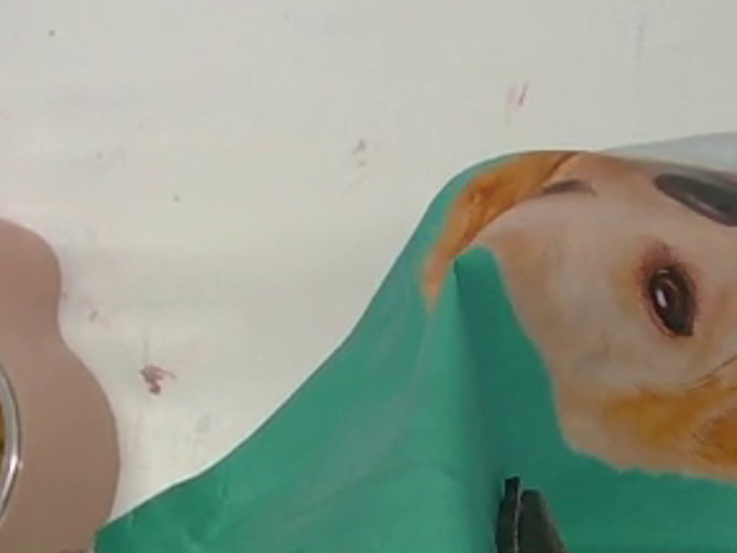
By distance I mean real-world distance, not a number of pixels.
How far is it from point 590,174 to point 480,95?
337 mm

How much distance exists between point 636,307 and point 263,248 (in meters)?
0.361

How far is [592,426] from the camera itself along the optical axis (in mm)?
165

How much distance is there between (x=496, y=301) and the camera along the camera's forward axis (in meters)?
0.160

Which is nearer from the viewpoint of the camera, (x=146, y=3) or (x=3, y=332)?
(x=3, y=332)

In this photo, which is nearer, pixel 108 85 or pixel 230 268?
pixel 230 268

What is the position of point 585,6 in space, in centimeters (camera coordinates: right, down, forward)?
(11.1, -13.8, 51.5)

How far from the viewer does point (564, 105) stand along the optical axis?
49.9cm

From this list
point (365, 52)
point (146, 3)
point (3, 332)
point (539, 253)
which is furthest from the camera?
point (146, 3)

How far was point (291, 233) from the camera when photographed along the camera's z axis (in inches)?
20.34

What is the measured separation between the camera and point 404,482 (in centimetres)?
12.6

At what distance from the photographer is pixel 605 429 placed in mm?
166

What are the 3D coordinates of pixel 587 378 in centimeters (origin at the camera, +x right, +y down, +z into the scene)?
(3.7, 1.7, 16.5)

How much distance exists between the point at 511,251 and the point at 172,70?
0.438m

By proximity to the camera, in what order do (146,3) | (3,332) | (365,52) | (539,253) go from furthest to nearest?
(146,3) > (365,52) > (3,332) > (539,253)

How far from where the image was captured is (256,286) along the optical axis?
20.15 inches

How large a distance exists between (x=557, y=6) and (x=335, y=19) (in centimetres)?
11.8

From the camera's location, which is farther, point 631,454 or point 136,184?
point 136,184

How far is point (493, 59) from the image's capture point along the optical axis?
0.519m

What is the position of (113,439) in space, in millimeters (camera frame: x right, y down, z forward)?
(-121, 79, 502)

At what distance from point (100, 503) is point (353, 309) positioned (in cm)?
14.8

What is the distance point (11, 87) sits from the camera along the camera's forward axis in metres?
0.598

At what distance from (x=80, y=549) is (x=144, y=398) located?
0.076 metres
